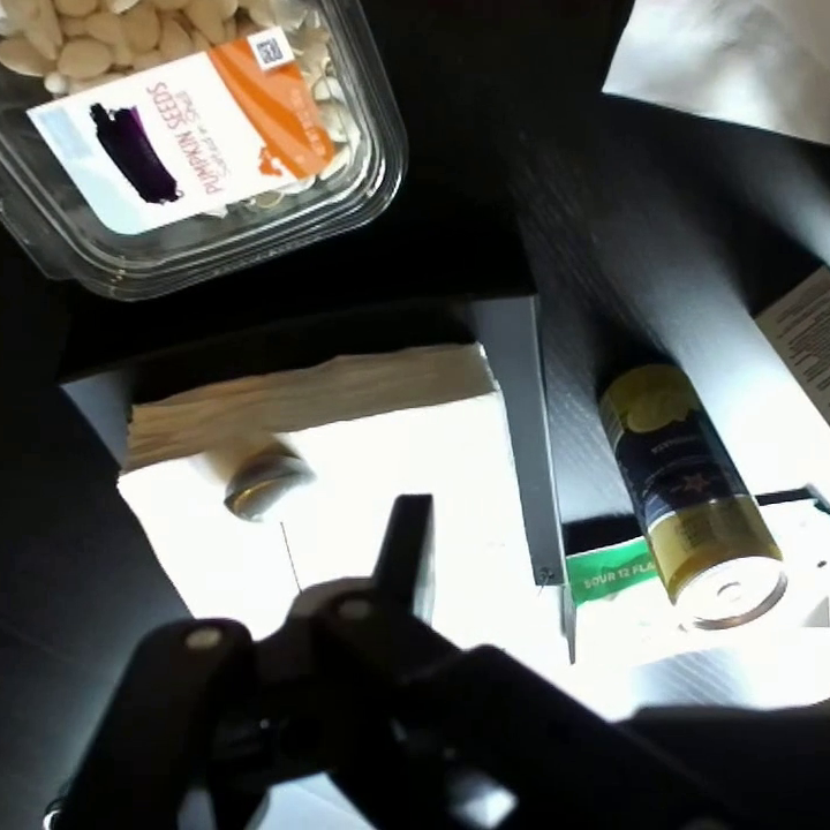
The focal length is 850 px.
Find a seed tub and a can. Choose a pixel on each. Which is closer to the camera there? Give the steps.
Seed tub: at (259, 244), depth ≈ 31.8 cm
Can: at (686, 461), depth ≈ 41.1 cm
Compare the depths: 31.8 < 41.1
Closer to the camera: seed tub
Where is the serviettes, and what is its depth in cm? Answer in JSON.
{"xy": [432, 461], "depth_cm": 37.1}
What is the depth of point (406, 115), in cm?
36.2
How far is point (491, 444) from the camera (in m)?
0.370
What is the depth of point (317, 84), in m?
0.287
